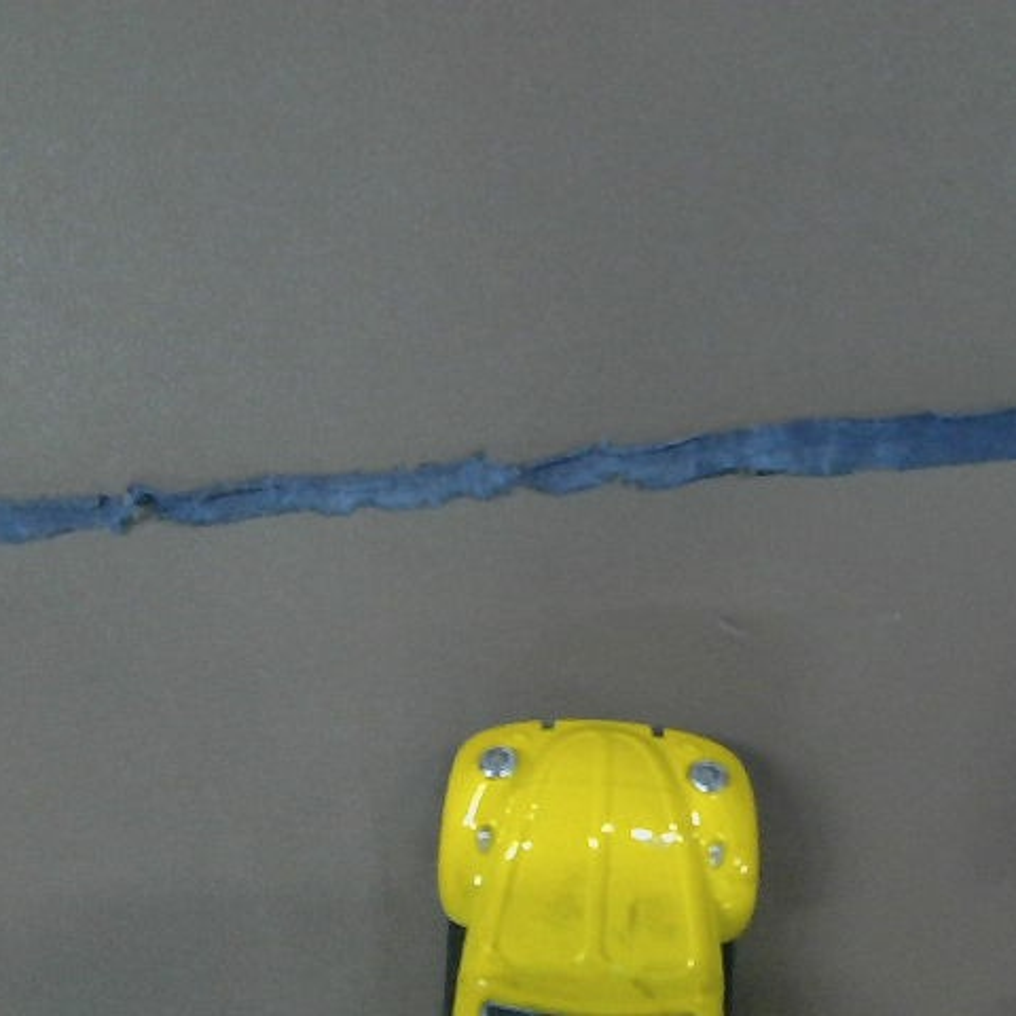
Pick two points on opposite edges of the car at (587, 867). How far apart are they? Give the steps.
Physical span ≈ 4.6 cm
Opposite edges: (439, 867), (758, 867)
Span in pixels = 758 - 439 = 319 px
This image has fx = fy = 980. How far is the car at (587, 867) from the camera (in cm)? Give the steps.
Depth = focal length · physical span / span in pixels = 980 · 4.6 / 319 = 14.1 cm
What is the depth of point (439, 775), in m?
0.168
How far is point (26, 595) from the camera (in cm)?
17.0
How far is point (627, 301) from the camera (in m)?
0.165
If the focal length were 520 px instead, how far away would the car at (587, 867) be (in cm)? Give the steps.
Depth = focal length · physical span / span in pixels = 520 · 4.6 / 319 = 7.5 cm
